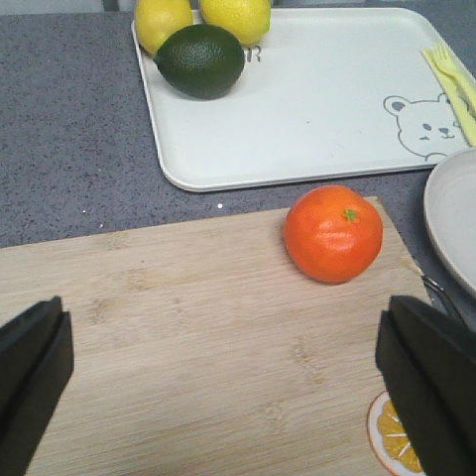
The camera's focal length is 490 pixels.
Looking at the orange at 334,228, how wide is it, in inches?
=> 2.7in
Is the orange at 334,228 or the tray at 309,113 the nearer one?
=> The orange
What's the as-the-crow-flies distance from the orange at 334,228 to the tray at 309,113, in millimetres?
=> 206mm
